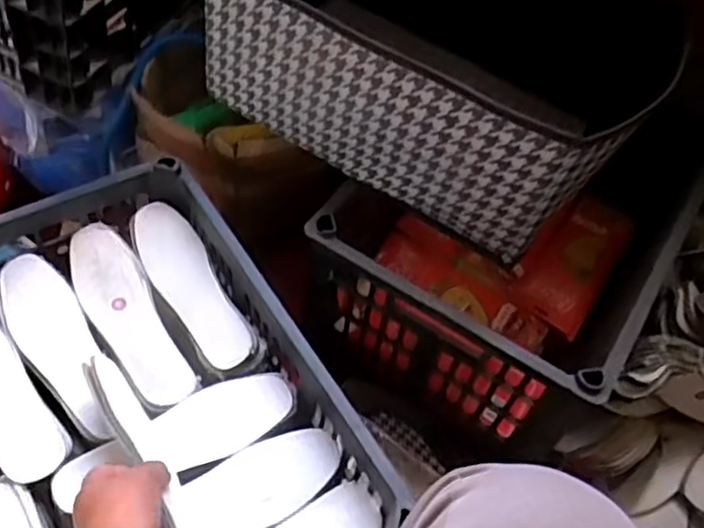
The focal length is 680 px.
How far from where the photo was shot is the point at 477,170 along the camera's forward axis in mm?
657

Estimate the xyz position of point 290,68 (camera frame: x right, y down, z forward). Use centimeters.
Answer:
(-6.3, -20.0, 69.1)

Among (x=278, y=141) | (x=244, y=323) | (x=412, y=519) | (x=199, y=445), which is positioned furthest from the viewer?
(x=278, y=141)

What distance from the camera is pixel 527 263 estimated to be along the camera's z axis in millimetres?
991

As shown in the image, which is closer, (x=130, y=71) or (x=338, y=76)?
(x=338, y=76)

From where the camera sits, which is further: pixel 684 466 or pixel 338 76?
pixel 684 466

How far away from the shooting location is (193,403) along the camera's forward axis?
2.133 ft

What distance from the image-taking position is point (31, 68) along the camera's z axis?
73.7cm

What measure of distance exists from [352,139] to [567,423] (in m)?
0.420

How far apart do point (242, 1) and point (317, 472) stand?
0.459 meters

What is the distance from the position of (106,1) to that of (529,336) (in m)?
0.659

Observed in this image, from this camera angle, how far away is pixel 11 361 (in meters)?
0.654

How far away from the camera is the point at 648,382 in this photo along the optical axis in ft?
2.515

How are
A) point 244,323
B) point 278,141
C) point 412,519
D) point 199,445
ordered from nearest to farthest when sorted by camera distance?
point 412,519, point 199,445, point 244,323, point 278,141

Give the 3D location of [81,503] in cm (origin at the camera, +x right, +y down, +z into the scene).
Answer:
(-20.1, 17.8, 49.3)

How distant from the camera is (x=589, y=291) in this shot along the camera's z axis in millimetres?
961

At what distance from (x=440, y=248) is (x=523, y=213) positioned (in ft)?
1.036

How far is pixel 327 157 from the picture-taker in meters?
0.770

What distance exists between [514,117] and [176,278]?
1.265 ft

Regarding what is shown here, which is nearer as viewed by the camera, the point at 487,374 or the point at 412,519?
the point at 412,519

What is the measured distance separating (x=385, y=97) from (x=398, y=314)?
23.9 cm

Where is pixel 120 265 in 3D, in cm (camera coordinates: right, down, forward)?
(-25.4, 0.1, 73.2)

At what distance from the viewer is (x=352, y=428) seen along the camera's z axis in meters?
0.592
